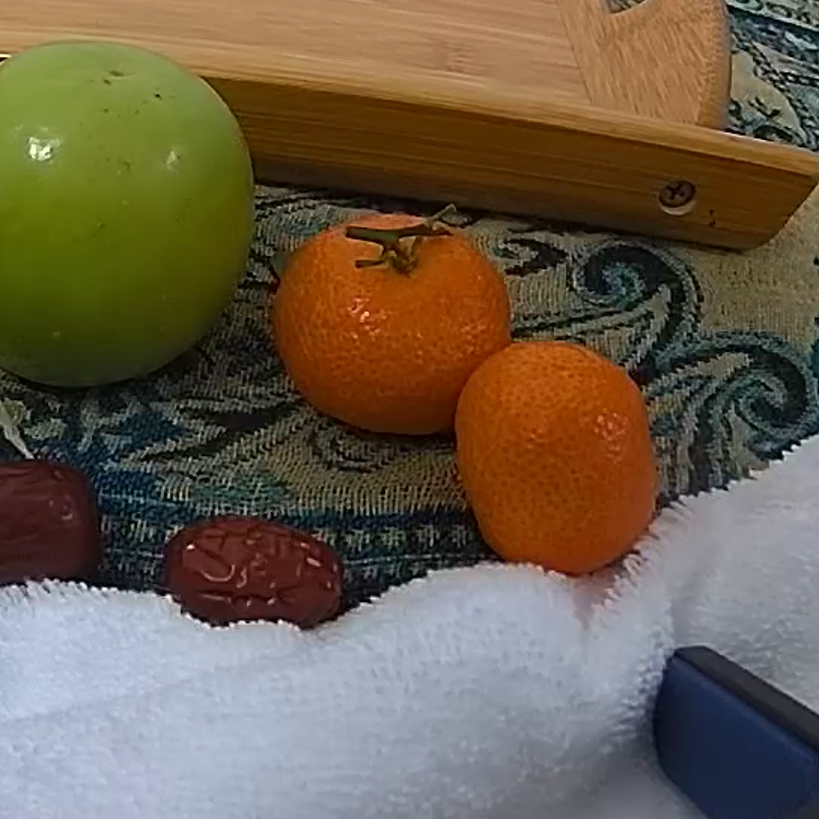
Q: Suppose the tangerine near [384, 313] slid a tiny bit right within the picture. Would its on-screen distance from the dark red date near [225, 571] grow?
A: yes
Q: If this photo were flipped left to right, would the dark red date appear to the right or left of the tangerine near [384, 313]?
A: right
Q: Scanning the photo from top to bottom, do you reach the tangerine near [384, 313] after the dark red date?
A: no
Q: If detections are sorted by top-left-origin y in ascending order, which comes first, the dark red date or the tangerine near [384, 313]?
A: the tangerine
